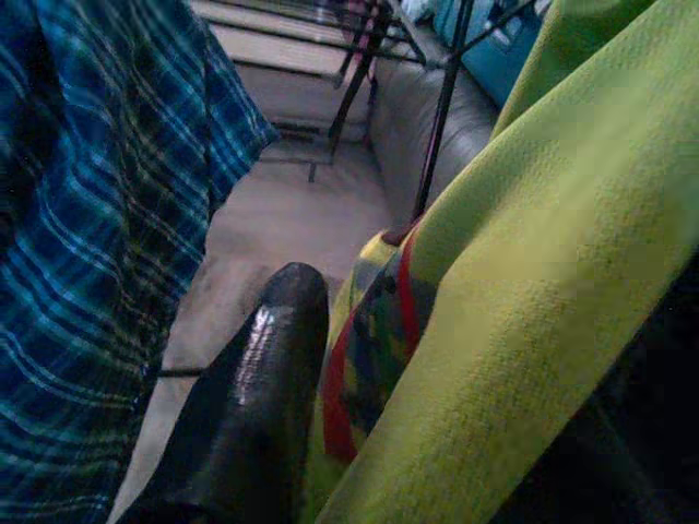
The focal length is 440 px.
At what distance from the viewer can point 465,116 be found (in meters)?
0.744

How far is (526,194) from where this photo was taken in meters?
0.070

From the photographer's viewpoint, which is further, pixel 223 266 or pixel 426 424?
pixel 223 266

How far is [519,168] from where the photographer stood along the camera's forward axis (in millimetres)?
74

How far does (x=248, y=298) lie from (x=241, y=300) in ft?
0.043

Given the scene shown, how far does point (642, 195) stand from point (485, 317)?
25 mm

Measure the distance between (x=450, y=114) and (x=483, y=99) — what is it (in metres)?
0.061

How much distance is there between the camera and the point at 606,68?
7.1 centimetres

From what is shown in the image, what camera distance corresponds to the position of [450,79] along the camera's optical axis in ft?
2.163

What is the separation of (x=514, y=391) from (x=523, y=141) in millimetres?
42

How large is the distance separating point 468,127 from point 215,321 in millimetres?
558

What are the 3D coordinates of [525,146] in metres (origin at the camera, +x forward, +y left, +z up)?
(0.074, -0.030, 0.019)

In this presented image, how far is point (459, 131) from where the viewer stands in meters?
0.745

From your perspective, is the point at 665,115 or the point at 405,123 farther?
the point at 405,123

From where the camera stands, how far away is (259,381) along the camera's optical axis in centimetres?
6.3

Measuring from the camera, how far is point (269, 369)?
0.065 metres

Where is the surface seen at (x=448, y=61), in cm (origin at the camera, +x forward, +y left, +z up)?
(63.6, -14.2, 28.3)

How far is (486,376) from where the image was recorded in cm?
5.7

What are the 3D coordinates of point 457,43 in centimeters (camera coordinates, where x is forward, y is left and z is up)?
(62.1, -15.2, 30.3)
